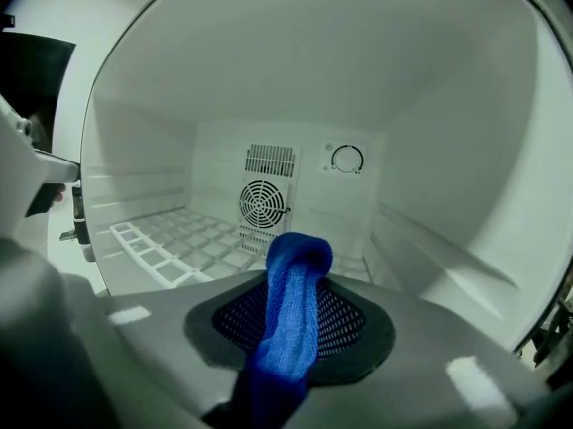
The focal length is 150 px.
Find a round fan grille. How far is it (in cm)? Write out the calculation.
Location: (263, 210)
Opposite edges: (250, 182), (272, 226)
Apparent size = √((272 - 250)² + (226 - 182)²) = 49 px
Real size ≈ 8.1 cm
Distance = focal length · real size / apparent size = 150 · 8.1 / 49 = 24.8 cm
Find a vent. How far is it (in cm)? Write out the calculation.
Location: (265, 160)
Opposite edges: (269, 175), (272, 146)
Apparent size = √((272 - 269)² + (175 - 146)²) = 29 px
Real size ≈ 4.7 cm
Distance = focal length · real size / apparent size = 150 · 4.7 / 29 = 24.3 cm
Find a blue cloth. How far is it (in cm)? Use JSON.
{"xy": [297, 260], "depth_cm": 8.9}
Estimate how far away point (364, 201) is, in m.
0.21
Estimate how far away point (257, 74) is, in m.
0.11
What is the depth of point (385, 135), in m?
0.18
